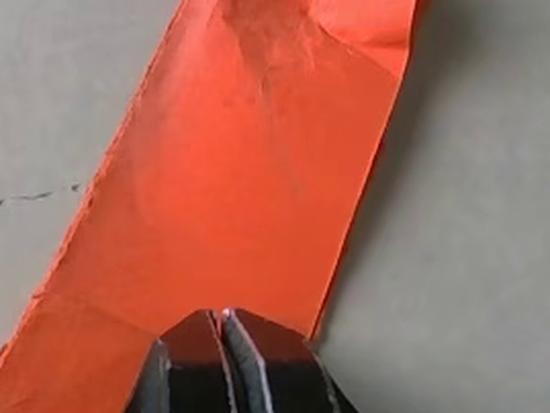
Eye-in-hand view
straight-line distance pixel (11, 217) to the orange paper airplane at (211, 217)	2.9 centimeters
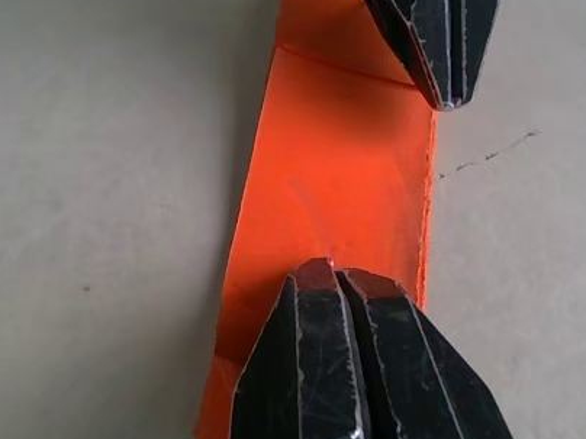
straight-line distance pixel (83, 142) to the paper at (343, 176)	5.5 centimeters
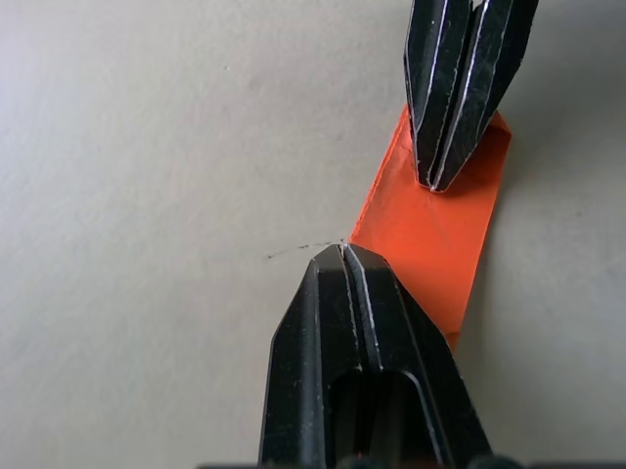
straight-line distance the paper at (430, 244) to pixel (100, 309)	10.0 centimeters
